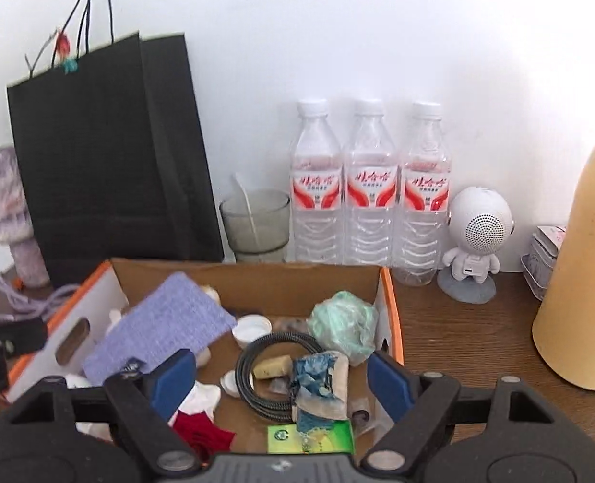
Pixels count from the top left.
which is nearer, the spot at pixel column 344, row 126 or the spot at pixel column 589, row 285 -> Of the spot at pixel column 589, row 285 and the spot at pixel column 344, row 126, the one nearer the lens is the spot at pixel column 589, row 285.
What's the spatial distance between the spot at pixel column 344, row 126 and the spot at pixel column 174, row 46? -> Measured point to point, the spot at pixel column 344, row 126 and the spot at pixel column 174, row 46 are 21.4 cm apart.
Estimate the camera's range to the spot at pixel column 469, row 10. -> Seen from the camera, the spot at pixel column 469, row 10 lies at a depth of 31.1 cm.
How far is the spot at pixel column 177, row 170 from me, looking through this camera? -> Along the camera's viewing axis, the spot at pixel column 177, row 170 is 37.1 cm out.
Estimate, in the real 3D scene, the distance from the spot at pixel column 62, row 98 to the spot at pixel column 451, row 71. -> The spot at pixel column 451, row 71 lies at a distance from the spot at pixel column 62, row 98 of about 44.6 cm.
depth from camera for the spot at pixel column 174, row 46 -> Measured from the camera, the spot at pixel column 174, row 46 is 34.1 cm away.
